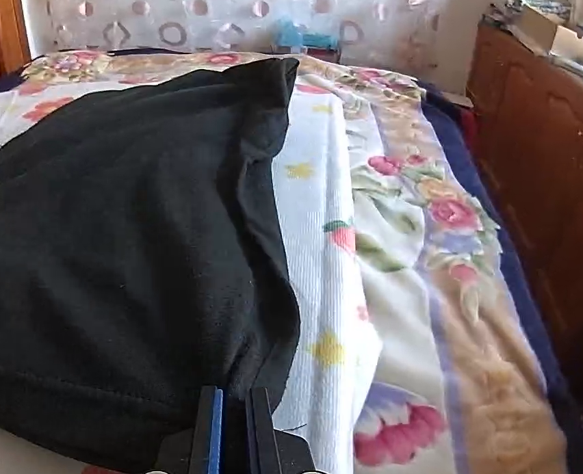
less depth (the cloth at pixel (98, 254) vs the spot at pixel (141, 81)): the cloth at pixel (98, 254)
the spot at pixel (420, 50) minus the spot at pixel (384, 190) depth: 43.3 inches
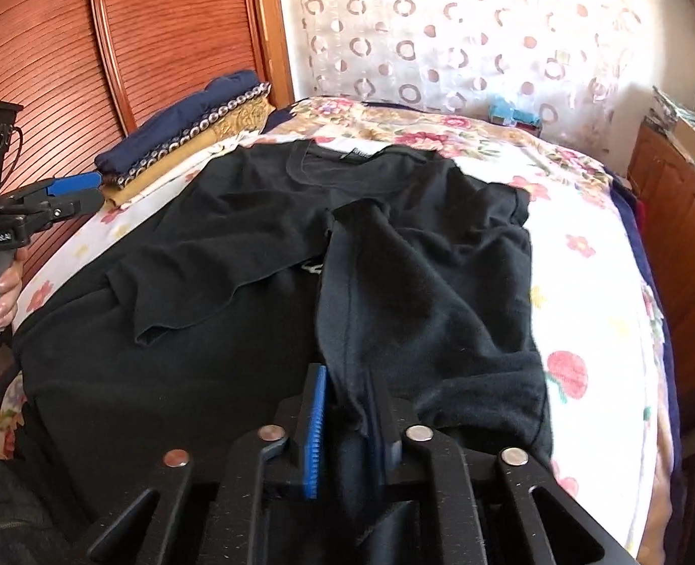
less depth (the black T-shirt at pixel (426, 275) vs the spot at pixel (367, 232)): the black T-shirt at pixel (426, 275)
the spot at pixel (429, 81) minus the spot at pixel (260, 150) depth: 49.0 inches
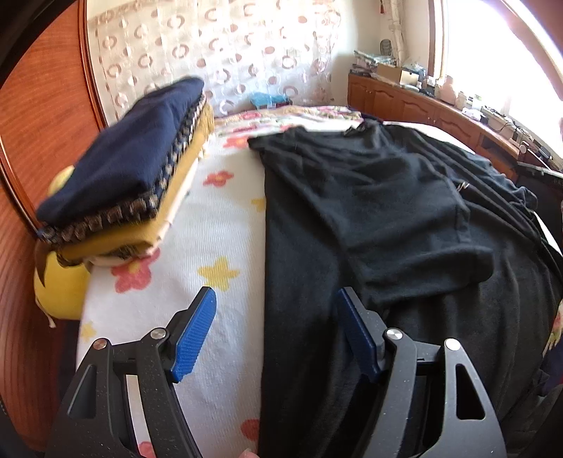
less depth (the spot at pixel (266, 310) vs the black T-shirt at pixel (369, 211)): the spot at pixel (266, 310)
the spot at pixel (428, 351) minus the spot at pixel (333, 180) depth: -5.1 inches
